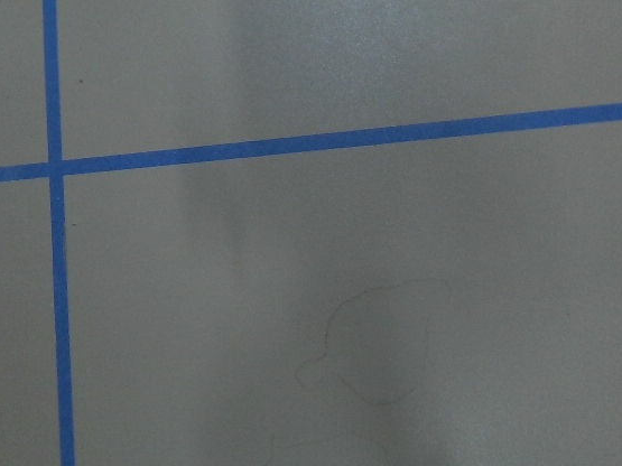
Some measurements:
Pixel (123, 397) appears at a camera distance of 328 millimeters.
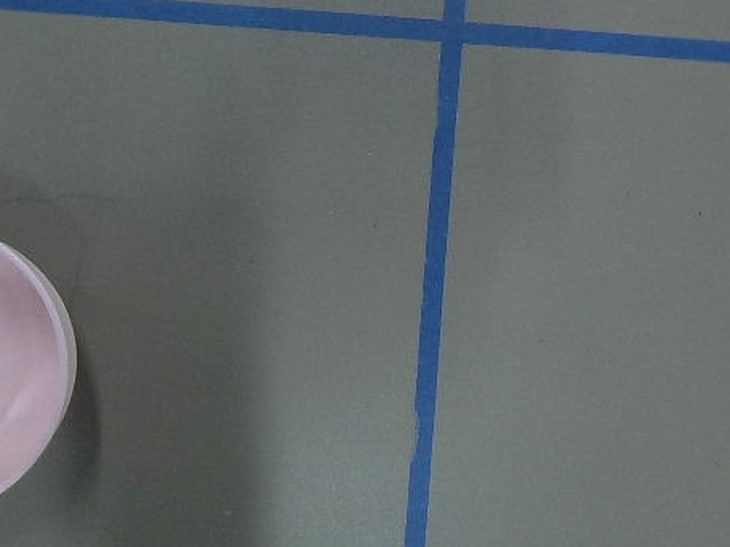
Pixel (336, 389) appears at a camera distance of 355 millimeters.
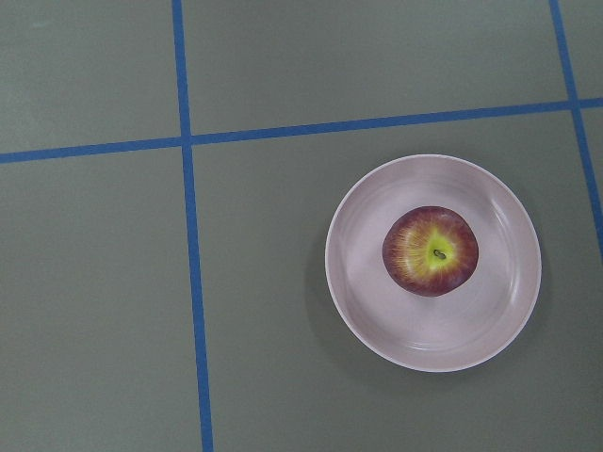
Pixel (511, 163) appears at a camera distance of 441 millimeters.
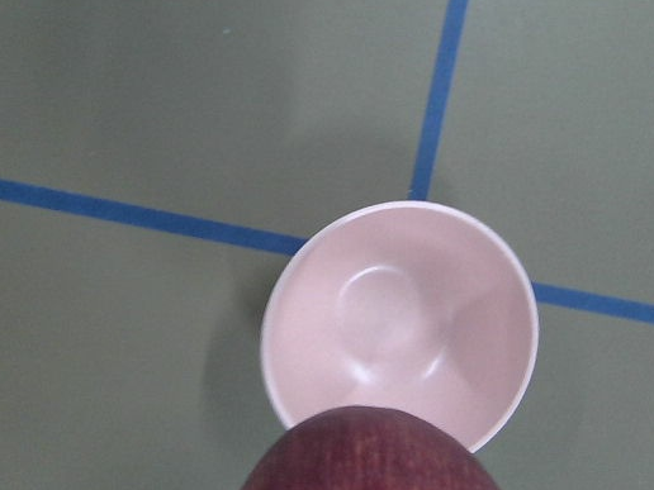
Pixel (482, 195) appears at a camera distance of 285 millimeters.
